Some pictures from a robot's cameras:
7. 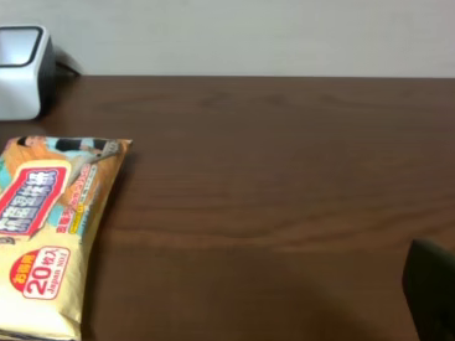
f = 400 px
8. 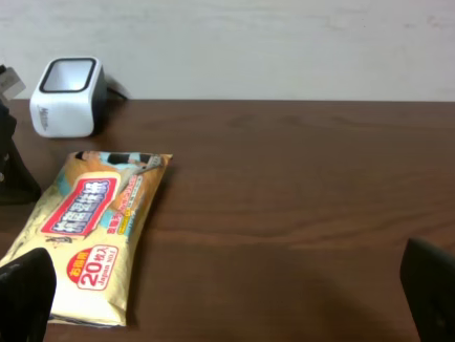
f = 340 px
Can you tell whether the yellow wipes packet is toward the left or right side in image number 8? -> Left
